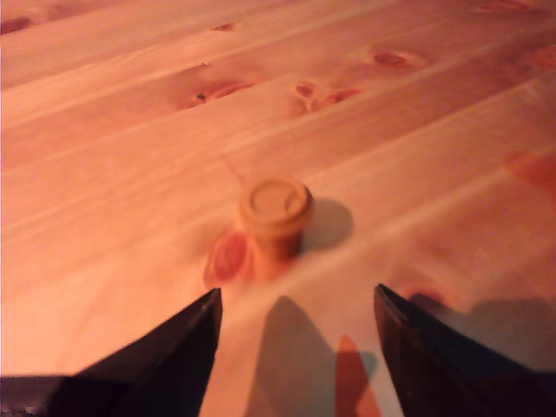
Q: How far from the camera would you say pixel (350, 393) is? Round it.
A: It's 14 centimeters away.
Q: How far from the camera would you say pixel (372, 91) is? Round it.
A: It's 25 centimeters away.
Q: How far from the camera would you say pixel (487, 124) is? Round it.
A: It's 23 centimeters away.
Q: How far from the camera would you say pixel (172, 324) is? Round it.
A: It's 10 centimeters away.
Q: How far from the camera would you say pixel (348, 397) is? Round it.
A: It's 14 centimeters away.
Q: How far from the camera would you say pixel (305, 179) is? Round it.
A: It's 21 centimeters away.
